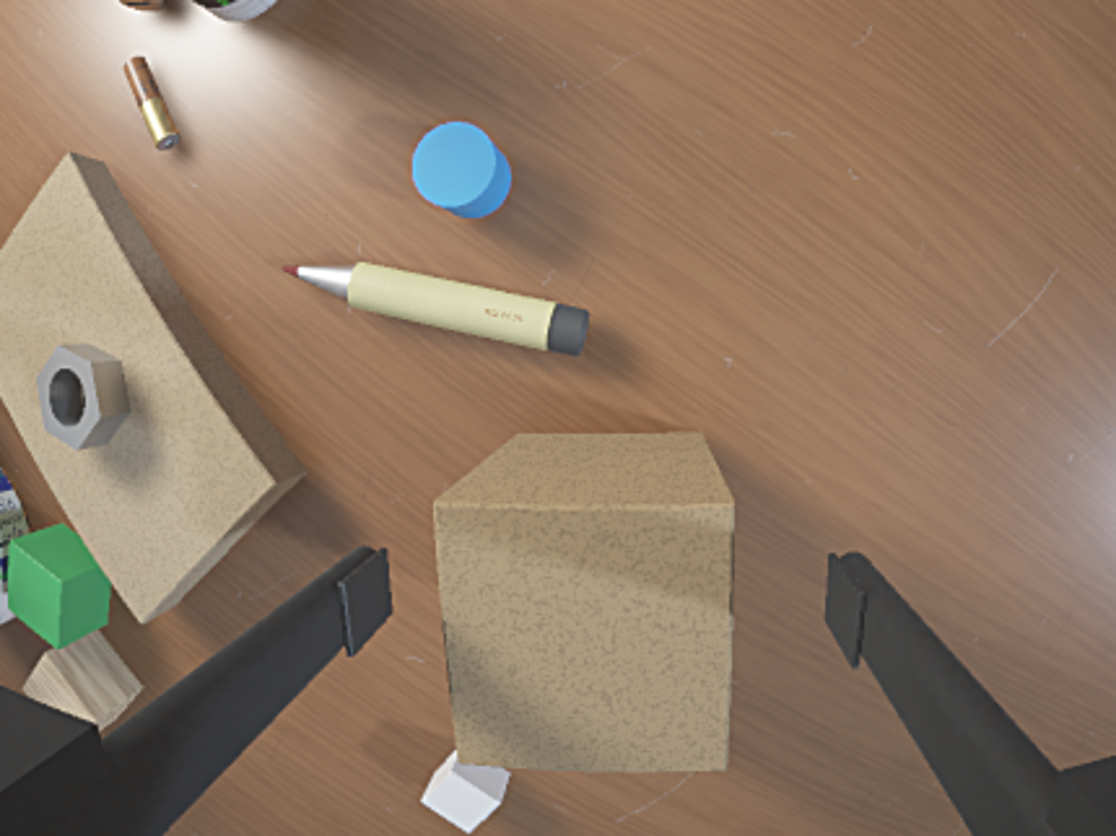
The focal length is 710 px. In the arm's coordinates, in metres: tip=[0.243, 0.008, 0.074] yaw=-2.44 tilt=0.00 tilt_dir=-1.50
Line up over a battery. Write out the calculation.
Battery: pixel (151, 102)
Going straight down, the gripper lands at: (621, 496)
Offset right in the picture ≈ -0.179 m
Offset up in the picture ≈ 0.142 m
Picture right, in the arm's axes = (cos(yaw), sin(yaw)) = (cos(-2.44), sin(-2.44)) = (-0.764, -0.645)
Picture up, in the arm's axes = (-sin(yaw), cos(yaw)) = (0.645, -0.764)
Move = offset right × picture right + offset up × picture up = -0.179 × (-0.764, -0.645) + 0.142 × (0.645, -0.764) = (0.228, 0.007) m
New position = tip + move = (0.243, 0.008) + (0.228, 0.007) = (0.471, 0.015) m
Distance to move = √(0.228² + 0.007²) = 0.228 m
Lined up already (within 0.02 m)? 0.228 ≥ 0.02, so no
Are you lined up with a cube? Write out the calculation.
Cube: pixel (465, 793)
Going straight down, the gripper lands at: (621, 496)
Offset right in the picture ≈ -0.054 m
Offset up in the picture ≈ -0.106 m
Picture right, in the arm's axes = (cos(yaw), sin(yaw)) = (cos(-2.44), sin(-2.44)) = (-0.764, -0.645)
Picture up, in the arm's axes = (-sin(yaw), cos(yaw)) = (0.645, -0.764)
Move = offset right × picture right + offset up × picture up = -0.054 × (-0.764, -0.645) + (-0.106) × (0.645, -0.764) = (-0.027, 0.116) m
New position = tip + move = (0.243, 0.008) + (-0.027, 0.116) = (0.216, 0.124) m
Distance to move = √((-0.027)² + 0.116²) = 0.119 m
Lined up (within 0.02 m)? 0.119 ≥ 0.02, so no
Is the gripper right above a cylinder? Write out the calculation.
Cylinder: pixel (460, 170)
Going straight down, the gripper lands at: (621, 496)
Offset right in the picture ≈ -0.046 m
Offset up in the picture ≈ 0.102 m
Picture right, in the arm's axes = (cos(yaw), sin(yaw)) = (cos(-2.44), sin(-2.44)) = (-0.764, -0.645)
Picture up, in the arm's axes = (-sin(yaw), cos(yaw)) = (0.645, -0.764)
Move = offset right × picture right + offset up × picture up = -0.046 × (-0.764, -0.645) + 0.102 × (0.645, -0.764) = (0.101, -0.048) m
New position = tip + move = (0.243, 0.008) + (0.101, -0.048) = (0.344, -0.040) m
Distance to move = √(0.101² + (-0.048)²) = 0.112 m
Lined up (within 0.02 m)? 0.112 ≥ 0.02, so no
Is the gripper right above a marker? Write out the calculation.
Marker: pixel (452, 305)
Going straight down, the gripper lands at: (621, 496)
Offset right in the picture ≈ -0.050 m
Offset up in the picture ≈ 0.062 m
Picture right, in the arm's axes = (cos(yaw), sin(yaw)) = (cos(-2.44), sin(-2.44)) = (-0.764, -0.645)
Picture up, in the arm's axes = (-sin(yaw), cos(yaw)) = (0.645, -0.764)
Move = offset right × picture right + offset up × picture up = -0.050 × (-0.764, -0.645) + 0.062 × (0.645, -0.764) = (0.078, -0.015) m
New position = tip + move = (0.243, 0.008) + (0.078, -0.015) = (0.321, -0.007) m
Distance to move = √(0.078² + (-0.015)²) = 0.079 m
Lined up (within 0.02 m)? 0.079 ≥ 0.02, so no
